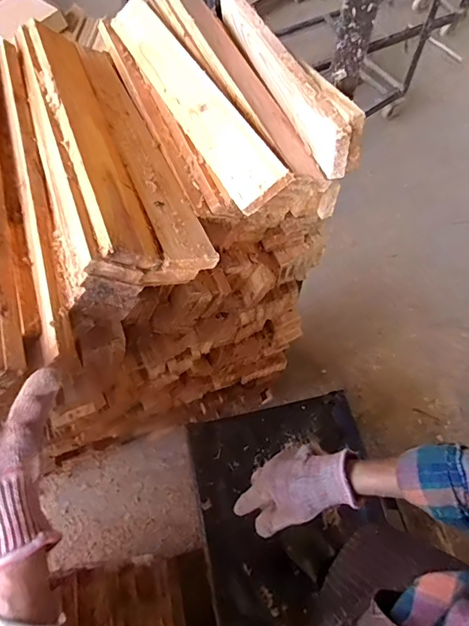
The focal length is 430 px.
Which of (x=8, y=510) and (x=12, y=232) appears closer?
(x=8, y=510)

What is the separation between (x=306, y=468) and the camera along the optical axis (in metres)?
0.492

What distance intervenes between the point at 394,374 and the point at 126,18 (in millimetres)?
1838

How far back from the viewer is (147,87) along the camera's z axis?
705 mm

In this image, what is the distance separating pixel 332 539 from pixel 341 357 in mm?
1075

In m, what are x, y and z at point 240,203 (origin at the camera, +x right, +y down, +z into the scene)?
(0.008, -0.134, 0.525)

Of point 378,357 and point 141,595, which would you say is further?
point 378,357

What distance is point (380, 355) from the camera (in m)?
2.115

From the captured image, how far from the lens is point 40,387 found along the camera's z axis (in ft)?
1.162

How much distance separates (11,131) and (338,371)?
181.3cm

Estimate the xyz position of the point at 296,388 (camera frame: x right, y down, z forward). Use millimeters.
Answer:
(298, 357, 2084)

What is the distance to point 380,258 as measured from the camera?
7.340 feet

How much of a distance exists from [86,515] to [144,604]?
2.641 ft

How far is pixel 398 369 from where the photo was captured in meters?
2.086

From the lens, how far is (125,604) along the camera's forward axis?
1.051 metres

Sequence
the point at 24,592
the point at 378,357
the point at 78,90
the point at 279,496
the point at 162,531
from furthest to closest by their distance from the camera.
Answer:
the point at 378,357, the point at 162,531, the point at 78,90, the point at 279,496, the point at 24,592

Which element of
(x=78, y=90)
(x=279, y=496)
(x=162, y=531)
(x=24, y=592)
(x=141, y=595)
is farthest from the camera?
(x=162, y=531)

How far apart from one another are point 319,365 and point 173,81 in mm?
1670

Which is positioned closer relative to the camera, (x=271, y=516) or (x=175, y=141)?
(x=271, y=516)

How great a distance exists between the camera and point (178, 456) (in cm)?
190.5

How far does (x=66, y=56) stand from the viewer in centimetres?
64.8

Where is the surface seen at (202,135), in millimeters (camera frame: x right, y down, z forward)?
(-44, -244, 584)

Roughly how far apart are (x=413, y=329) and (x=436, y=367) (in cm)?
22.1
